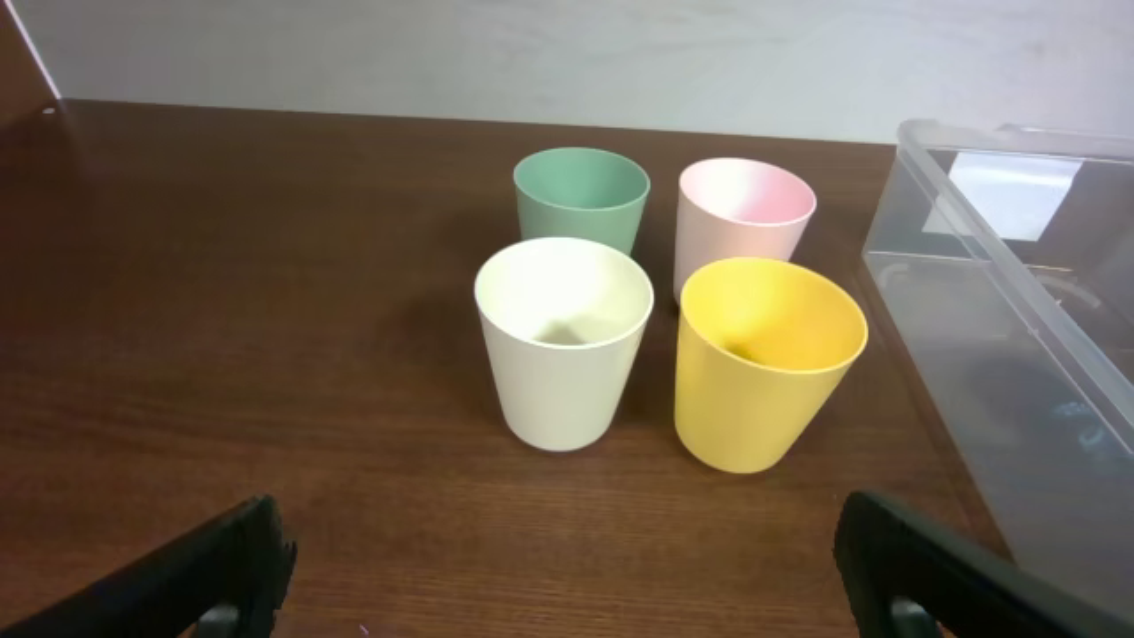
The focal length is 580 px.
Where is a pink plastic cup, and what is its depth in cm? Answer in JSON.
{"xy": [746, 206], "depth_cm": 36.1}
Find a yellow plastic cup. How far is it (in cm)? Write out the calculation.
Pixel: (773, 325)
Opposite edges: (682, 442), (807, 270)
Span in pixels = sqrt((807 - 682)^2 + (442 - 270)^2) = 213 px
Physical span: about 10.2 cm
Depth = focal length * physical span / span in pixels = 580 * 10.2 / 213 = 27.8 cm
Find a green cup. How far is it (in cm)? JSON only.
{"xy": [580, 185], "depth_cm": 36.6}
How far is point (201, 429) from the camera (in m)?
0.290
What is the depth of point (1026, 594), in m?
0.061
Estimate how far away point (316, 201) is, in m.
0.466
